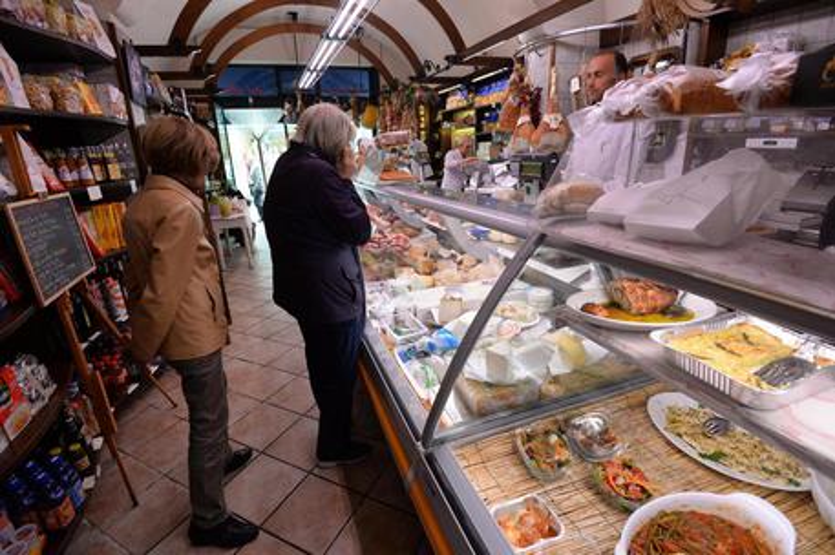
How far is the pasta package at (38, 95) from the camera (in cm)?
234.0
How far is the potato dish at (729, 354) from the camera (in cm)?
101.3
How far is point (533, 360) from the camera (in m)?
1.651
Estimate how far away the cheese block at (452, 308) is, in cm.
228.7
